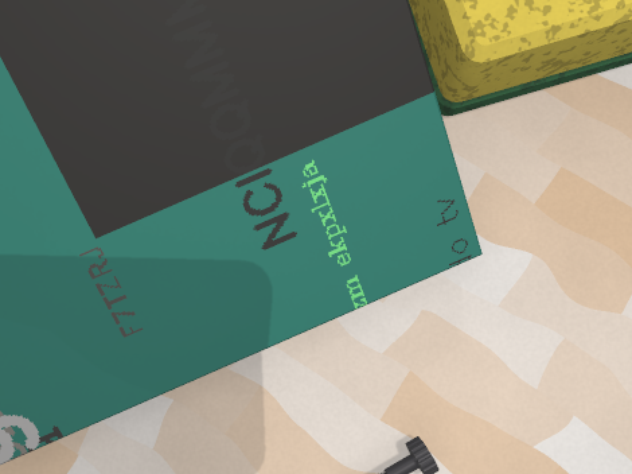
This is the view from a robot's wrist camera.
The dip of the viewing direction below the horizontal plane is 78 deg.
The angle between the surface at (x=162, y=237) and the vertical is 62 deg.
